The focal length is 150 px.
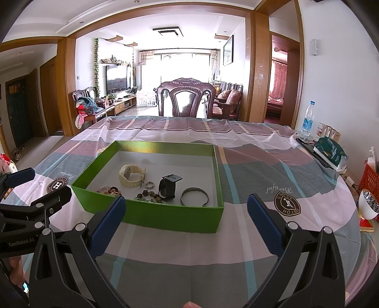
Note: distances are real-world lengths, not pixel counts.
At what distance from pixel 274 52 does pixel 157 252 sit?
19.101 feet

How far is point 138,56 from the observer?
475.1cm

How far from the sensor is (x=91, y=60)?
8.461ft

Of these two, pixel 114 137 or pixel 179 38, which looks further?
pixel 179 38

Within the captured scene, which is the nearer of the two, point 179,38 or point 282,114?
point 282,114

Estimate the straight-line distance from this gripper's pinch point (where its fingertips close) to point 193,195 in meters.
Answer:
0.19

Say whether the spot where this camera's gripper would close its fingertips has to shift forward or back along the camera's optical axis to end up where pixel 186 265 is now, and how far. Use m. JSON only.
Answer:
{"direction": "forward", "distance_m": 0.045}

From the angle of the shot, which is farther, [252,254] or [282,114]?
[282,114]

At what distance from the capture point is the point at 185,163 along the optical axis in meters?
0.40

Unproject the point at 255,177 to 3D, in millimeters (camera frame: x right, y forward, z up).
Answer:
(184, 362, -64)

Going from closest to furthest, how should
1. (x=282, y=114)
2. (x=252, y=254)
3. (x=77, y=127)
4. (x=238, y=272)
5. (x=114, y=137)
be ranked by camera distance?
1. (x=238, y=272)
2. (x=252, y=254)
3. (x=114, y=137)
4. (x=77, y=127)
5. (x=282, y=114)

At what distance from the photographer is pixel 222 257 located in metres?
0.18

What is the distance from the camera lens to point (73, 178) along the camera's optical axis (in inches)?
12.90

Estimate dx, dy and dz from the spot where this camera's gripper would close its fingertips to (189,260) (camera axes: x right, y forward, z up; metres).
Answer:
(0.002, 0.053, -0.128)

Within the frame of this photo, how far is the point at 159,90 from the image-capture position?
104.9cm

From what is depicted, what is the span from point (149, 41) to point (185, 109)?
15.207 feet

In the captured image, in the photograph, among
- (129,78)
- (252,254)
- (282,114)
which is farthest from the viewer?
(129,78)

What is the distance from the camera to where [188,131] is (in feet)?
2.09

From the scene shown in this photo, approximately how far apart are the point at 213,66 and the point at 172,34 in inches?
87.24

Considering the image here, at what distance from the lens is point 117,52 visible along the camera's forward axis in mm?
3493

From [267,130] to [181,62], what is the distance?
550.4 centimetres

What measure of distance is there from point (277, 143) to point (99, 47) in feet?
14.79

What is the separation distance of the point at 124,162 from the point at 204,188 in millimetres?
245

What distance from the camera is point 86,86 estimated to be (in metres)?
2.69

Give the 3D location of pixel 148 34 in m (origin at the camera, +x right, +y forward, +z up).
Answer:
(-1.150, 3.078, 3.532)

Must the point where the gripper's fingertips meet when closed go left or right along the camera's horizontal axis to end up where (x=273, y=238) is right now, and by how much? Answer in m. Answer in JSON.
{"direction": "right", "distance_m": 0.049}

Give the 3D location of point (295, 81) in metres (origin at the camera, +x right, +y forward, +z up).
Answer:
(2.258, 2.146, 1.513)
